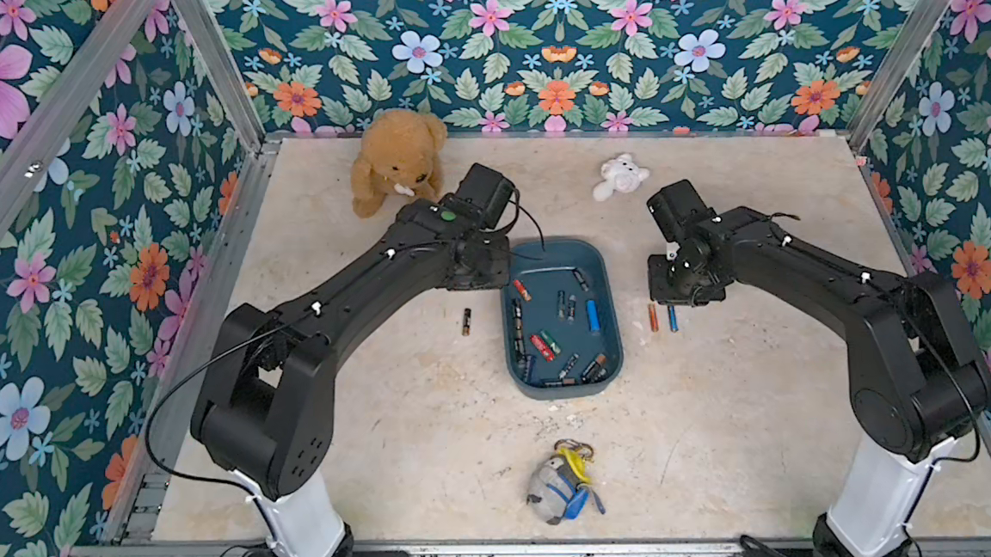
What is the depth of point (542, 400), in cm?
89.9
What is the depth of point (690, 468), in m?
0.846
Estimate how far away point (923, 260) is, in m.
1.077
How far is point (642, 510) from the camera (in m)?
0.811
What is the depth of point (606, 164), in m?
1.145
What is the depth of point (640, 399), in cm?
90.5
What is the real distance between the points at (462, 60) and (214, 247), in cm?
55.8
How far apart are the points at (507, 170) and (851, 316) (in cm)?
74.7
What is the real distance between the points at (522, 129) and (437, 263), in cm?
67.6
